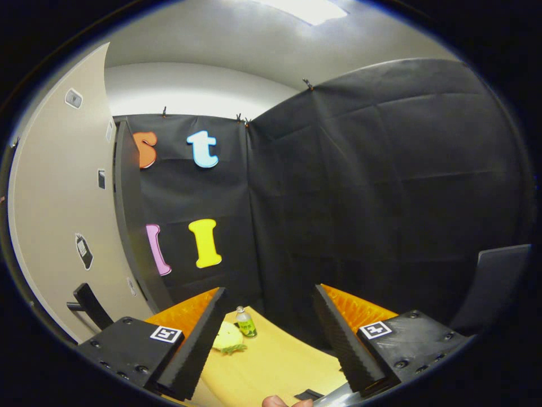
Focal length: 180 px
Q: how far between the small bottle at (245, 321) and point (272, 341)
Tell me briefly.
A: 16.4 cm
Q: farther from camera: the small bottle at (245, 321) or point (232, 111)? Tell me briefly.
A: Farther: point (232, 111)
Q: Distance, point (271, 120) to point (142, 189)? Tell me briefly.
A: It's about 92.4 cm.
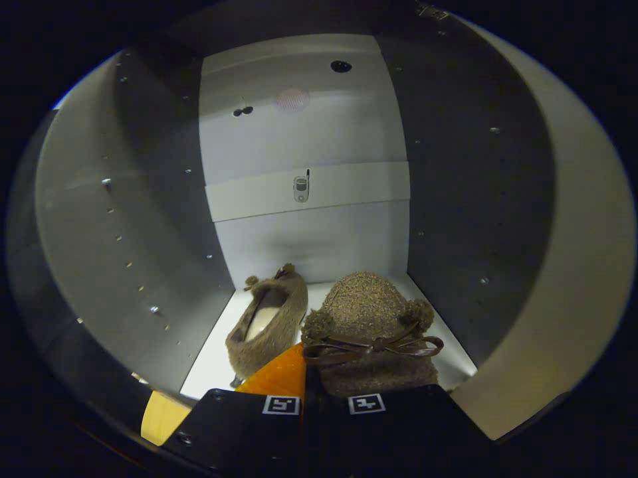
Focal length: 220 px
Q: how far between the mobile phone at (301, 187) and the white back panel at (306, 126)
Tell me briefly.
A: 10.8 cm
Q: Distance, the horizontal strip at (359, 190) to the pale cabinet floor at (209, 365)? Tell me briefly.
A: It's about 35.3 cm.
